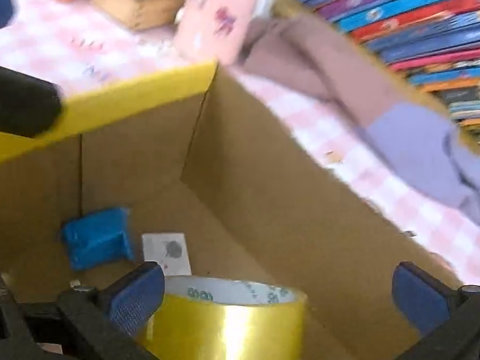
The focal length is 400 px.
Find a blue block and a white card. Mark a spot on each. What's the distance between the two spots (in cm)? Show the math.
Blue block: at (96, 237), depth ~ 23.5 cm
White card: at (164, 246), depth ~ 25.7 cm
Offset in the image plane ~ 4.1 cm
Depth offset = 25.7 - 23.5 = 2.2 cm
Straight-line distance = sqrt(offset in the image plane**2 + depth offset**2) = sqrt(4.1**2 + 2.2**2) = 4.7 cm
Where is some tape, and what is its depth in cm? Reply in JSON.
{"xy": [227, 325], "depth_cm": 16.5}
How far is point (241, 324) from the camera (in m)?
0.166
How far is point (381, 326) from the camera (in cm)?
23.1
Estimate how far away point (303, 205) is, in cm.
24.1
